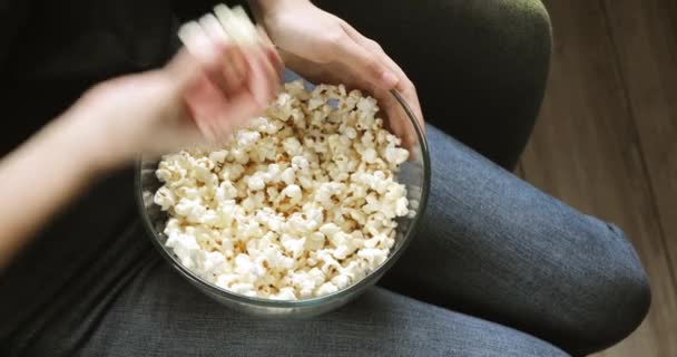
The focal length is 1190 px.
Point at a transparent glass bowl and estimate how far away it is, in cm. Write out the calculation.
Location: (304, 306)
Edge pixels: (164, 257), (424, 205)
Apparent size = √((424 − 164)² + (257 − 205)²) = 265 px
Actual size ≈ 21.0 cm
Depth = focal length × actual size ÷ apparent size = 1190 × 21.0 ÷ 265 = 94.3 cm
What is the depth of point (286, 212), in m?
0.96
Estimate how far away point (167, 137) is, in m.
0.94
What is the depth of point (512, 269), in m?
1.08
